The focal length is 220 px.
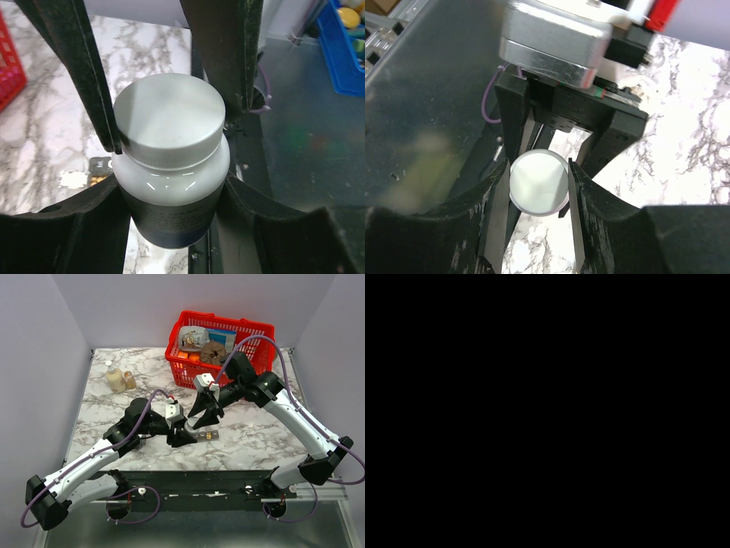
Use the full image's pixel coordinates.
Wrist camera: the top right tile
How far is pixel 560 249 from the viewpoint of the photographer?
423 millimetres

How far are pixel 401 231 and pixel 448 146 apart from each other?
510 mm

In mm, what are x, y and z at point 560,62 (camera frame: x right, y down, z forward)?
(4, -29, 86)

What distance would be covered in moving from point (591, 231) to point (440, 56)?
0.68 meters

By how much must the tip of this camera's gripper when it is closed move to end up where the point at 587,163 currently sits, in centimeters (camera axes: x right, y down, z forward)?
(3.5, 0.0, 2.4)

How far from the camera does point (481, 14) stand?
0.67m

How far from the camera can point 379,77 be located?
0.60 meters

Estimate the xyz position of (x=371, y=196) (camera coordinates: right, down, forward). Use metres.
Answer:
(-0.385, 0.126, 0.478)

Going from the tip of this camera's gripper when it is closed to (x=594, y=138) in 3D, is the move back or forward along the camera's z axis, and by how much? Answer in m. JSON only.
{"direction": "forward", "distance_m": 0.020}

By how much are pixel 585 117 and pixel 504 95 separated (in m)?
0.06

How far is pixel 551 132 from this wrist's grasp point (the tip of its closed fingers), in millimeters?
367

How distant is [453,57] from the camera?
610 mm

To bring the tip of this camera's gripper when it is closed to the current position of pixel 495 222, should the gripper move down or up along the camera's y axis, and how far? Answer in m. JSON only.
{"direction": "down", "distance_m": 0.020}

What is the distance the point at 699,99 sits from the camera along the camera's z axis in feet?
1.73

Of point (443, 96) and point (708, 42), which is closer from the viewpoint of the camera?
point (443, 96)

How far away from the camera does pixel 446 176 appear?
486mm

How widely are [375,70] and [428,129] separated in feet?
0.87

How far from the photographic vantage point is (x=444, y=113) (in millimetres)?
544

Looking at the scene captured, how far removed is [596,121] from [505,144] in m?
0.07

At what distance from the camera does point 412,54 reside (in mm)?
625

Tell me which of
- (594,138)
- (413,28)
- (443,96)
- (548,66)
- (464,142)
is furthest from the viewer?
(413,28)

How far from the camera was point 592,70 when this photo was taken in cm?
8.7

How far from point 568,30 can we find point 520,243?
431mm

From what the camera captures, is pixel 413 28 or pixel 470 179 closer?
pixel 470 179

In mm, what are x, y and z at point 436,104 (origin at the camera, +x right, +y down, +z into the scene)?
(-279, -83, 556)

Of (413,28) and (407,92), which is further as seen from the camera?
(413,28)

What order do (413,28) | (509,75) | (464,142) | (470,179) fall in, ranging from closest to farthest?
(509,75)
(470,179)
(464,142)
(413,28)
